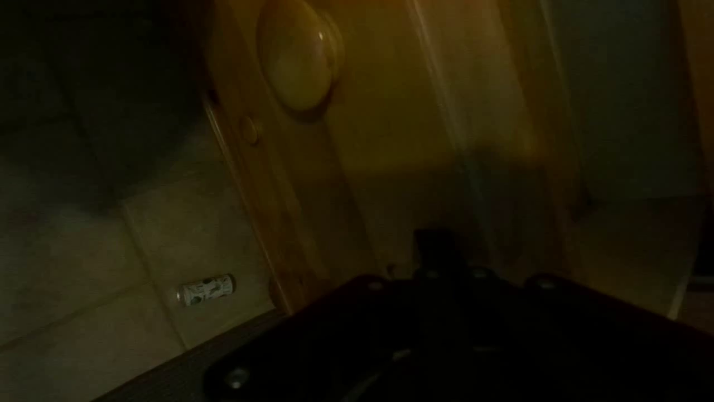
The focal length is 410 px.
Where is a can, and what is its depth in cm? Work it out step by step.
Position in the image: (206, 290)
Edge pixels: (177, 298), (236, 282)
Apparent size = sqrt((236 - 177)^2 + (298 - 282)^2) = 61 px
Physical size ≈ 11.1 cm
Distance from the camera = focal length * physical size / apparent size = 410 * 11.1 / 61 = 74.6 cm
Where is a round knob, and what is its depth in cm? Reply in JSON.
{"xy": [298, 58], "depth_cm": 17.3}
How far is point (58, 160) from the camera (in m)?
0.672
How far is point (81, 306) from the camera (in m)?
0.691
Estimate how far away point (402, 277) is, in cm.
20.3
